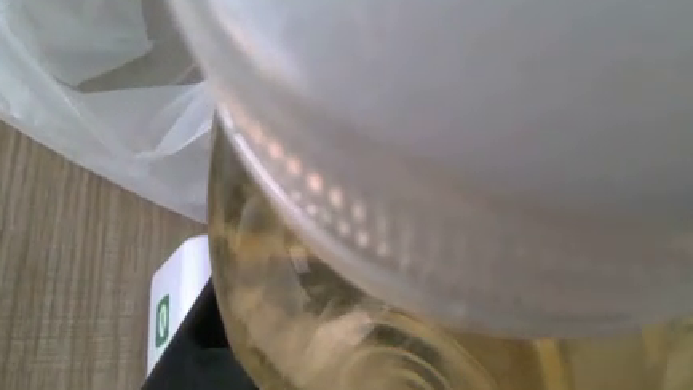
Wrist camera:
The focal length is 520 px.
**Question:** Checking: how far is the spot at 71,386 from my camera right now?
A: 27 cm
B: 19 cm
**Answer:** B: 19 cm

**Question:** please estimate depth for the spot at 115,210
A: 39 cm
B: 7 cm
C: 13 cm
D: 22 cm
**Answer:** D: 22 cm

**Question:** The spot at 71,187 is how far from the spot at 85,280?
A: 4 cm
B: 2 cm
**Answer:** A: 4 cm

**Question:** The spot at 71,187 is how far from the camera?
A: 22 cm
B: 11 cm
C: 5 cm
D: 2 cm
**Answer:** A: 22 cm

